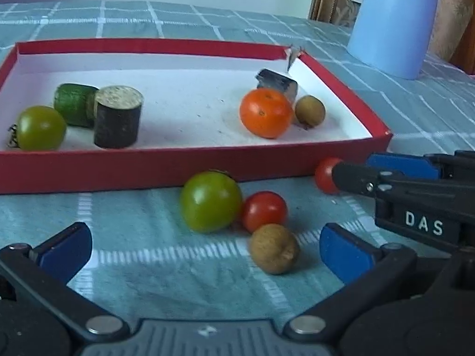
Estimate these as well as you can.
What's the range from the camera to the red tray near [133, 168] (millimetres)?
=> 198 mm
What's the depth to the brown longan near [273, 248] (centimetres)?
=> 16.5 cm
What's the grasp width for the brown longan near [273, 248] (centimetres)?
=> 2.5 cm
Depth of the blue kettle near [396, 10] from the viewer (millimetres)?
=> 493 mm
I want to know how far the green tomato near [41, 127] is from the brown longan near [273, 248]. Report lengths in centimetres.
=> 15.8 cm
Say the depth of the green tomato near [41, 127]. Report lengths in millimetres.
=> 205 mm
